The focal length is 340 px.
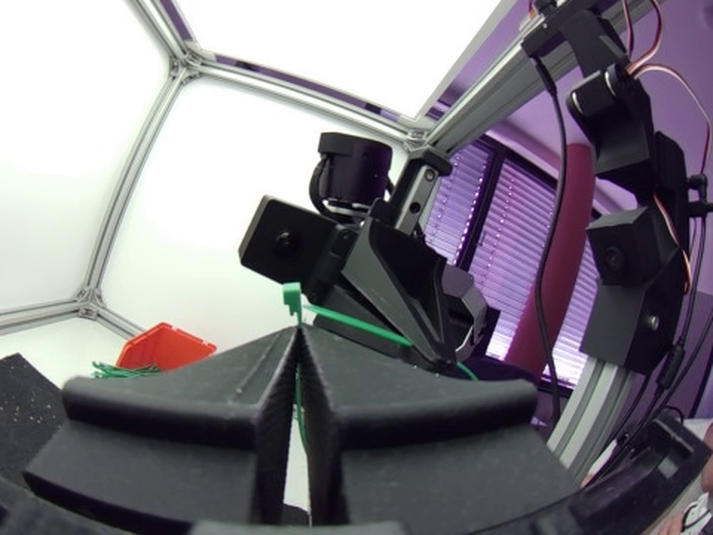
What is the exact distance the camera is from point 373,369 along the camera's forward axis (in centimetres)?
6.4

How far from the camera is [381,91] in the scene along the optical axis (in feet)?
2.252

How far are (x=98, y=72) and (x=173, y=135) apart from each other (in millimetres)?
302

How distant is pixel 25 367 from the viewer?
13.82 inches

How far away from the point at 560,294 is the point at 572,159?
1048 mm

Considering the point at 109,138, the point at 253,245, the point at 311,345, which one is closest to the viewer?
the point at 311,345

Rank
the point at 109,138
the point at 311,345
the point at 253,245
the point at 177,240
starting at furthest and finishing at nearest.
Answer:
the point at 177,240 → the point at 109,138 → the point at 253,245 → the point at 311,345

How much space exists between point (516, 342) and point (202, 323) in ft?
7.168

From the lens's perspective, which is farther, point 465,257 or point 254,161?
point 465,257

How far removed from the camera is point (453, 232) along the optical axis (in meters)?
2.622

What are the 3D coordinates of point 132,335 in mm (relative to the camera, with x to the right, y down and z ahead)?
(-573, 190, 729)

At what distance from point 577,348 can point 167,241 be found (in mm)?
3588

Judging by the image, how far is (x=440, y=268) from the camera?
0.566ft

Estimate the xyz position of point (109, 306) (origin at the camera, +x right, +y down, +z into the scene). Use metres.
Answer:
(-0.675, 0.124, 0.748)

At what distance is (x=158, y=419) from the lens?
35mm

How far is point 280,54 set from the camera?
24.86 inches

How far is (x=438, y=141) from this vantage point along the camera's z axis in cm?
75.2

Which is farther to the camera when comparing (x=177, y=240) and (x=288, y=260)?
(x=177, y=240)

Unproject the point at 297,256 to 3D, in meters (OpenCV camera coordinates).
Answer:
(-0.034, -0.006, 0.192)

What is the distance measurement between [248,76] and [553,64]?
730mm

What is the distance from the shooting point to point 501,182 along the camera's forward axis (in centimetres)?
269.1

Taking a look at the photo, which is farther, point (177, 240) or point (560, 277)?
point (560, 277)

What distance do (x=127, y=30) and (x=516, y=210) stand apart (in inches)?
116.25
